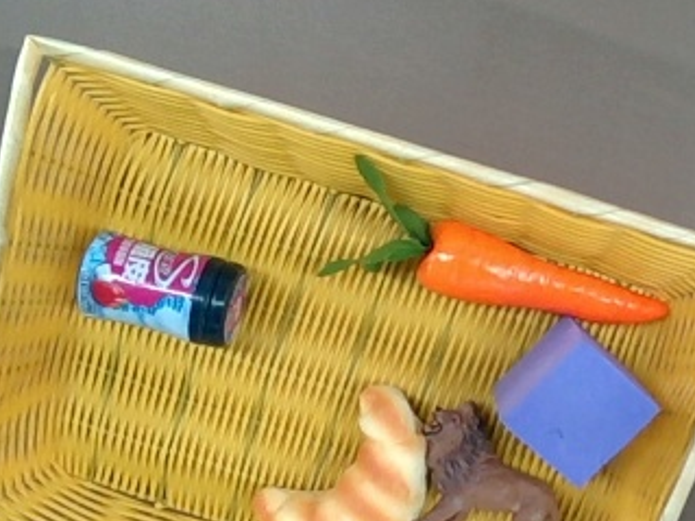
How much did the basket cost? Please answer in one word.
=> Unknown
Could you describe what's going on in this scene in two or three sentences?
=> A yellow woven basket with a pale rim sits on a grey surface. Inside it are an orange carrot with green leaves, a small labelled container with a black cap, a purple block, a croissant-shaped item and a brown lion figure. The croissant and the lion are partly cut off at the bottom of the photo.
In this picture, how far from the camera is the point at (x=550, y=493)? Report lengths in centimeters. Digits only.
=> 47.0
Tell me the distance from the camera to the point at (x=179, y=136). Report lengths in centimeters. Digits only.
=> 48.8
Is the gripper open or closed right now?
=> I can't tell, because no part of the gripper is visible in the photo.
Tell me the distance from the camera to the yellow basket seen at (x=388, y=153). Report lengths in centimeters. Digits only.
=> 42.0
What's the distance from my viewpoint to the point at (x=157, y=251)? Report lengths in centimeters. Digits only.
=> 47.1
